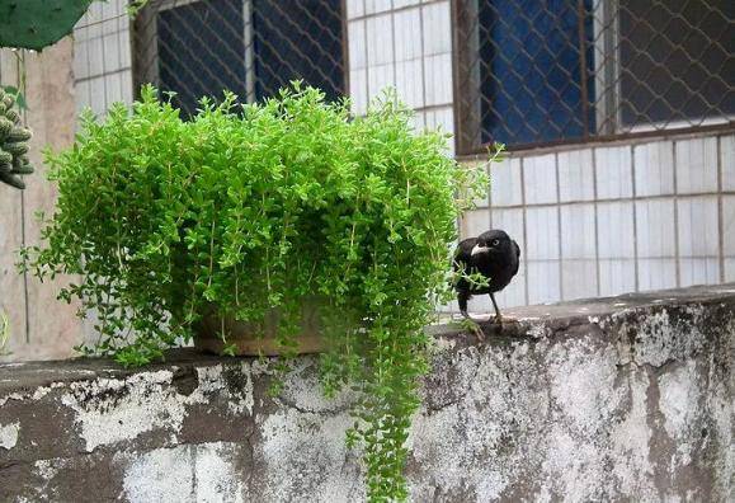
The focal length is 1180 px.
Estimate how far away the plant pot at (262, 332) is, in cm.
193.5
